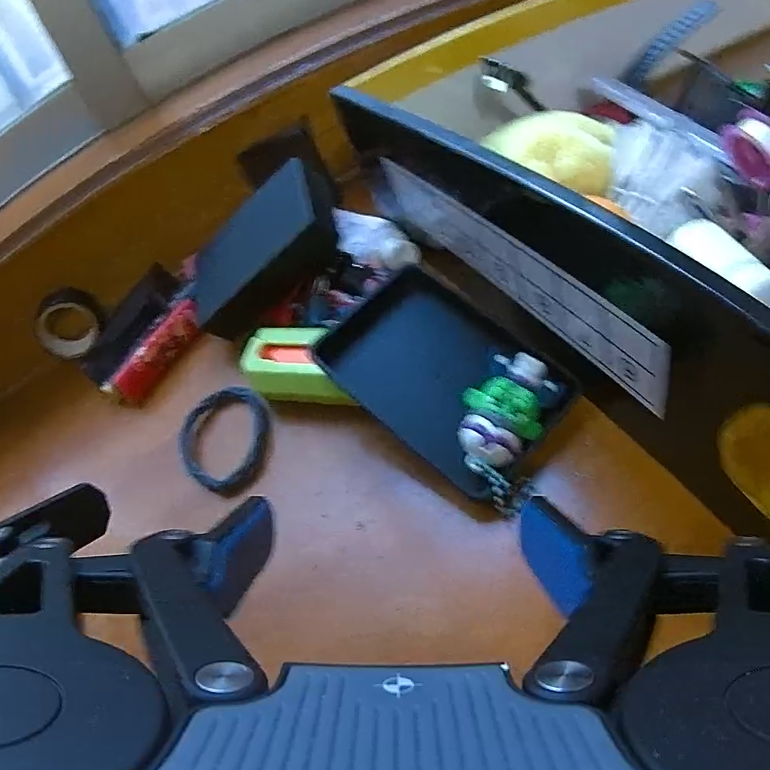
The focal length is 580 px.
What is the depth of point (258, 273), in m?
0.282
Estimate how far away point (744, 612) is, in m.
0.062
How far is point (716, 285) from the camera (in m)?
0.121
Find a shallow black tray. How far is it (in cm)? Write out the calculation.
Location: (417, 343)
Edges: (395, 434), (490, 319)
Span in pixels = sqrt((490 - 395)**2 + (434 - 319)**2) = 149 px
Physical span ~ 6.2 cm
Distance = focal length * physical span / span in pixels = 580 * 6.2 / 149 = 24.1 cm
